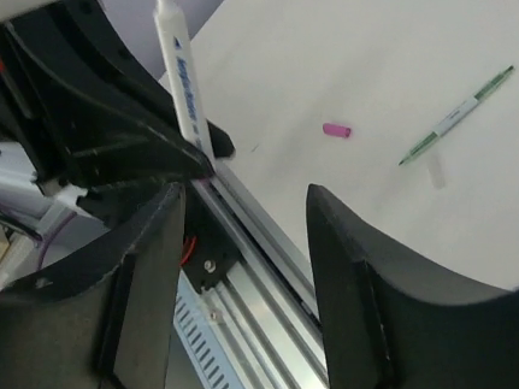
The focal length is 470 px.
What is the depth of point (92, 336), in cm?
6.4
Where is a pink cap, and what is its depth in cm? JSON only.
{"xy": [335, 130], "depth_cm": 52.3}
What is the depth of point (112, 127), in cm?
23.6
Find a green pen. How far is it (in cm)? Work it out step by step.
Pixel: (460, 112)
Endpoints: (399, 164), (513, 66)
Span in the image = √((513 - 399)² + (164 - 66)²) = 150 px
Physical span ≈ 13.8 cm
Depth = focal length × physical span / span in the image = 470 × 13.8 / 150 = 43.2 cm
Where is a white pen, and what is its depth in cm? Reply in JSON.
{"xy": [169, 16], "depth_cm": 19.7}
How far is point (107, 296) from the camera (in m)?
0.07
